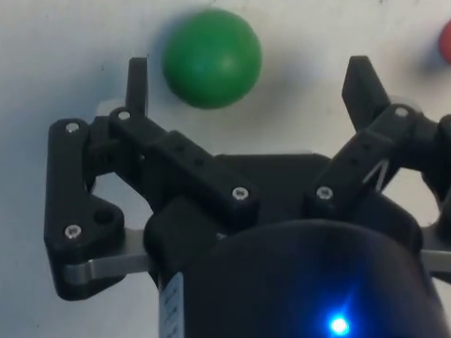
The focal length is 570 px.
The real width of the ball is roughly 4 centimeters.
